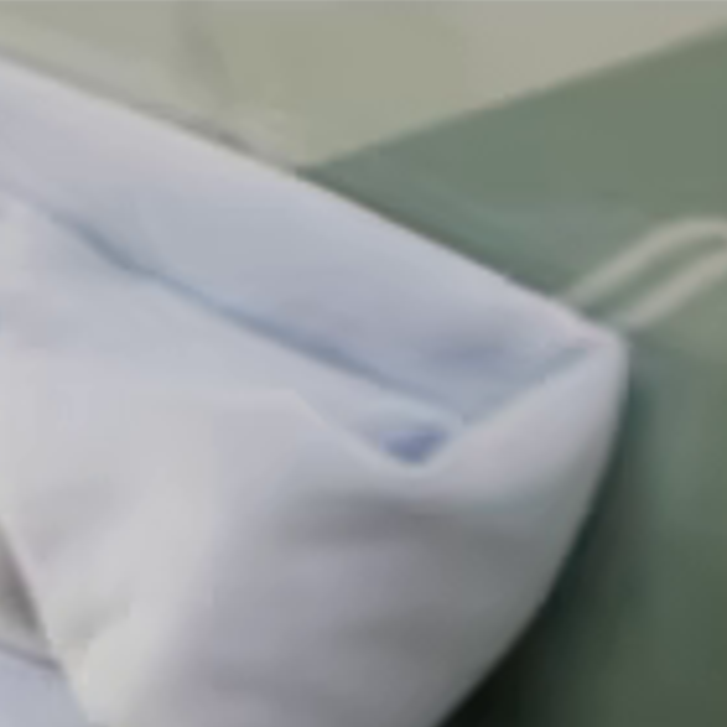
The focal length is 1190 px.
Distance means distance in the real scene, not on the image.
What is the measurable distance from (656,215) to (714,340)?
0.014 m

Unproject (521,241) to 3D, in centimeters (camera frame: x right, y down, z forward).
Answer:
(1.8, -1.3, 13.9)

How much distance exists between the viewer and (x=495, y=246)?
5.58 inches

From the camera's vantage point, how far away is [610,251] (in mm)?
133

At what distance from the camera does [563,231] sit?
13.6cm

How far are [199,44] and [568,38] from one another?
0.172 ft

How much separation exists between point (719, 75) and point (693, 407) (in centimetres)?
3.3

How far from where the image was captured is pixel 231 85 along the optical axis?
15.9cm

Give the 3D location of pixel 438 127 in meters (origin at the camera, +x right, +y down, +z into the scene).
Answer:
(0.008, -0.027, 0.142)

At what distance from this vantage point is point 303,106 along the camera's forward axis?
6.01 inches

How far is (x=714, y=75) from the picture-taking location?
12.3 cm

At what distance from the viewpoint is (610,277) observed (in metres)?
0.134

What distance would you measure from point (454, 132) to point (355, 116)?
0.014 meters

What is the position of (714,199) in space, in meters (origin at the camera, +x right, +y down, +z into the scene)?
(0.034, -0.016, 0.126)

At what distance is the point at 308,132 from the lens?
0.503ft

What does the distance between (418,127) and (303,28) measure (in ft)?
0.064

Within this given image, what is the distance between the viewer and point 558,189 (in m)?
0.135
